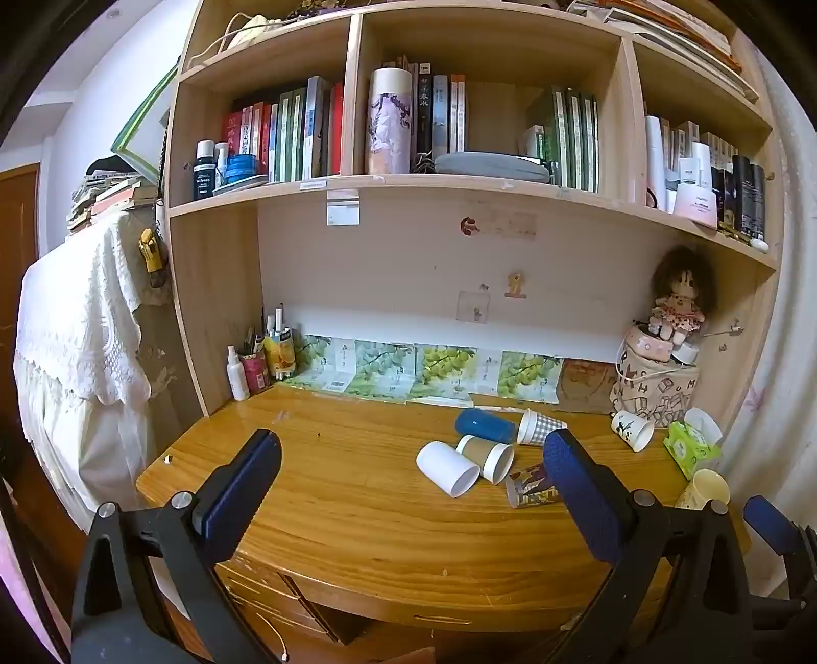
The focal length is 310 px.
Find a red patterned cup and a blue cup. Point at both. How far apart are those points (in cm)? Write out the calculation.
Red patterned cup: pixel (529, 488), depth ≈ 39.3 cm
Blue cup: pixel (485, 424), depth ≈ 53.4 cm
Difference across the image ≈ 7.3 cm
Depth difference = 53.4 − 39.3 = 14.1 cm
Straight-line distance = √(difference across the image² + depth difference²) = √(7.3² + 14.1²) = 15.9 cm
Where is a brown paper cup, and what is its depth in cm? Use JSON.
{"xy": [486, 456], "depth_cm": 45.6}
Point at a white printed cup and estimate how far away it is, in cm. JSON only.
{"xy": [633, 429], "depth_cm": 49.2}
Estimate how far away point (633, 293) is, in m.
0.592
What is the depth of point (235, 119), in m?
0.463
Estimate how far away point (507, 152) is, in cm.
54.0
